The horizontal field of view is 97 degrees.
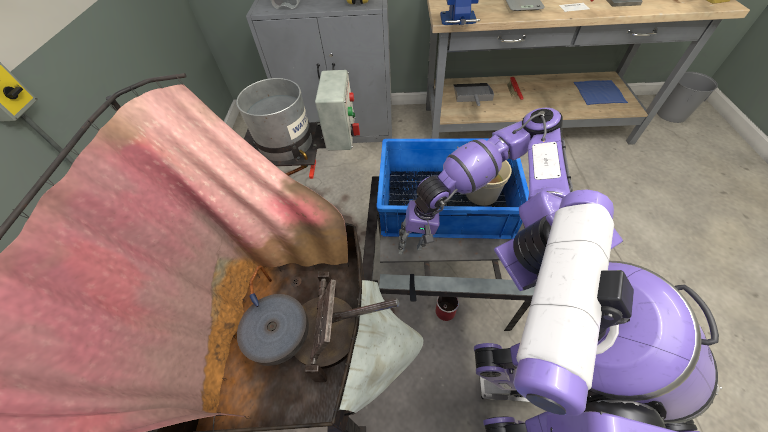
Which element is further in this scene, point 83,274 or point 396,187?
point 396,187

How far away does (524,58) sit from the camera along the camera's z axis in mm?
2458

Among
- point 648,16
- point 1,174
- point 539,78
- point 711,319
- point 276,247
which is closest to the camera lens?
point 711,319

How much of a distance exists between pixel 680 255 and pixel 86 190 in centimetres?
247.4

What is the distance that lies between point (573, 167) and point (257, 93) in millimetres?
2045

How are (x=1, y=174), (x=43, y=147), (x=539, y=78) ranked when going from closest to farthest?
(x=1, y=174) → (x=43, y=147) → (x=539, y=78)

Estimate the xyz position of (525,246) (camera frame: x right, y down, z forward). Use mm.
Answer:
(290, 63, 697)

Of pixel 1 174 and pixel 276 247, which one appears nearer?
pixel 276 247

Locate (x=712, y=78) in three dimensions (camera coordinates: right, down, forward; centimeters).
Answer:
(223.7, -93.6, 231.1)

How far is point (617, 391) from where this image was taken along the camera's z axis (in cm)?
49.7

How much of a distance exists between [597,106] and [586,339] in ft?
7.631

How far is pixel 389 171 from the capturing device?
5.088ft

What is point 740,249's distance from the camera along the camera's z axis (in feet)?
6.001

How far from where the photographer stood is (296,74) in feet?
6.769

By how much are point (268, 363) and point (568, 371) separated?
69.6 centimetres

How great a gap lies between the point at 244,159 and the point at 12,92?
89.7 centimetres

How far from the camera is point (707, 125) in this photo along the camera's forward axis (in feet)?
7.963

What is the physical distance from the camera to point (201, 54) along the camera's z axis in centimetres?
230.3

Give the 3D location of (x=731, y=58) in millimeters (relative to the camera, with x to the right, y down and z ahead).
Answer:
(2470, -1120, 2412)

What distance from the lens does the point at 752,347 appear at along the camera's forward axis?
5.032 feet

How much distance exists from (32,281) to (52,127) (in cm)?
110.9

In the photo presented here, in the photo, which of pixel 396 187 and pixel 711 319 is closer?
pixel 711 319

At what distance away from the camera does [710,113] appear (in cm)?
250.3
